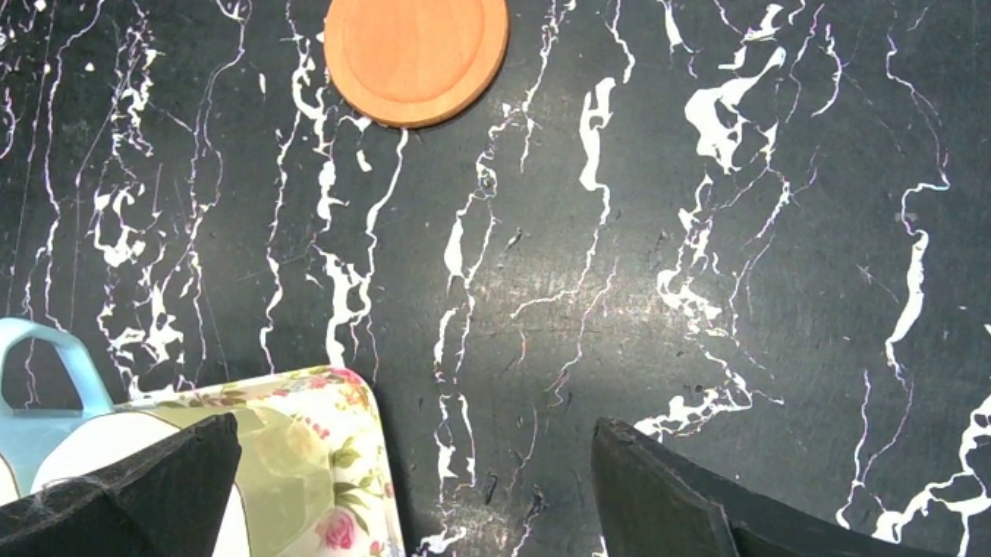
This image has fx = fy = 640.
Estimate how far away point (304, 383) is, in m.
0.31
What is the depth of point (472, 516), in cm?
30.1
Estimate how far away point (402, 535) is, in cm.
30.8
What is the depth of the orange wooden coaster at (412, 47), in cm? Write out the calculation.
Actual span ≈ 8.5 cm
Edges: (327, 62), (500, 62)
Span in the image = 500 − 327 = 173 px
Depth = focal length × actual span / span in the image = 640 × 8.5 / 173 = 31.4 cm
